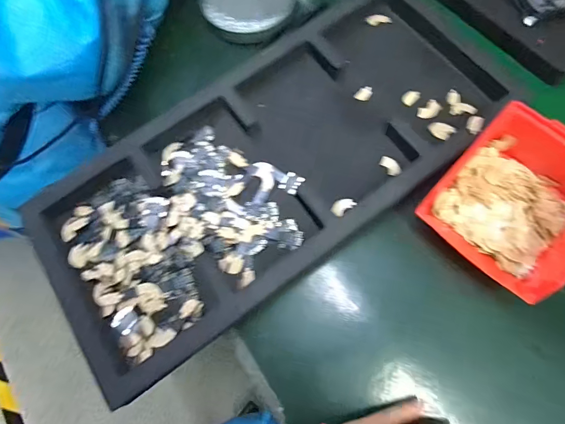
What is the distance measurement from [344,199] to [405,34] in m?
0.221

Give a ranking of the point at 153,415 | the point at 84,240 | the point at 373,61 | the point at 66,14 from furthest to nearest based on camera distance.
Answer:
the point at 153,415 → the point at 373,61 → the point at 84,240 → the point at 66,14

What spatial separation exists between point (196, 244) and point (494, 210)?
290 mm

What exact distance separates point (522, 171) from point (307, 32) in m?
0.274

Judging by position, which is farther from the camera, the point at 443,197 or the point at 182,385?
the point at 182,385

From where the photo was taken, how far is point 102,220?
0.364 meters

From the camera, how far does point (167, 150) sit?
0.379 metres

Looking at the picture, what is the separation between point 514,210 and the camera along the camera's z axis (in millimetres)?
327

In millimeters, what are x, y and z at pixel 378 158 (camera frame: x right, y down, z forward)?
(100, -56, 361)

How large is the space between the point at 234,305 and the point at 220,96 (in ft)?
0.711

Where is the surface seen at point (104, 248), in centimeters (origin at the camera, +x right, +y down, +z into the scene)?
(-17.5, 3.6, 35.2)

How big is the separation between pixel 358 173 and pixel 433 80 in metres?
0.142

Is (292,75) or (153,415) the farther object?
(153,415)

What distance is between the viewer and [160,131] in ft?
1.226

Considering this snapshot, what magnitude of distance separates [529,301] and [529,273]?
0.162 ft

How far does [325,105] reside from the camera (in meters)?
0.383

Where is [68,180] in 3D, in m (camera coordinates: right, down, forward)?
(-0.216, -0.032, 0.364)

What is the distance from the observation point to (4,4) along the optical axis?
0.961 feet

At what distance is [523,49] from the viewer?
399 millimetres

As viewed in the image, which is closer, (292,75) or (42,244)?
(42,244)

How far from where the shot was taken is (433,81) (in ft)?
1.261

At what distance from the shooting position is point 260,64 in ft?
1.287

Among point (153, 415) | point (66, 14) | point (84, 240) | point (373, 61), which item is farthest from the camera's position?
point (153, 415)
